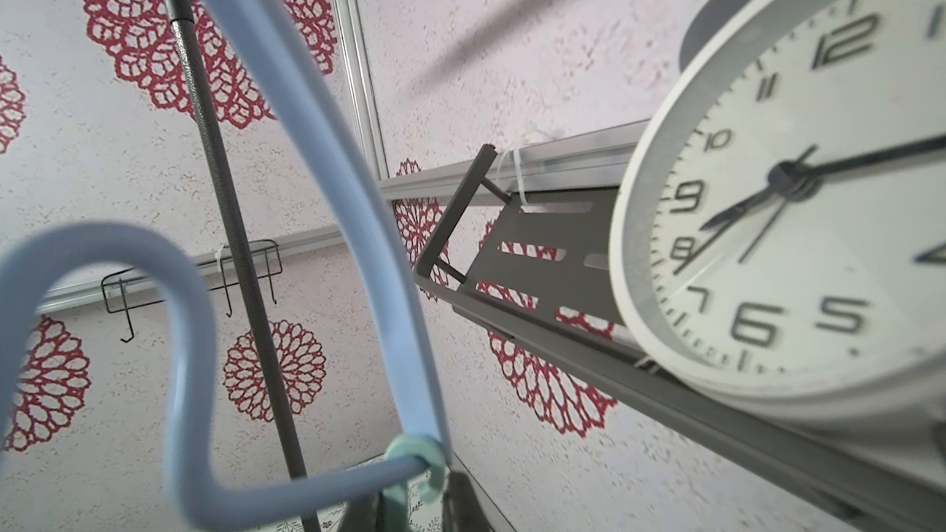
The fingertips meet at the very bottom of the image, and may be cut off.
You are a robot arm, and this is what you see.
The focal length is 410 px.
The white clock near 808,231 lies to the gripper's right.
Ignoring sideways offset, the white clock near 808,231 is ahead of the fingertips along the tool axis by 0.023 metres.
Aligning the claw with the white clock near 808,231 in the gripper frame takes 0.087 metres to the right and 0.053 metres up.
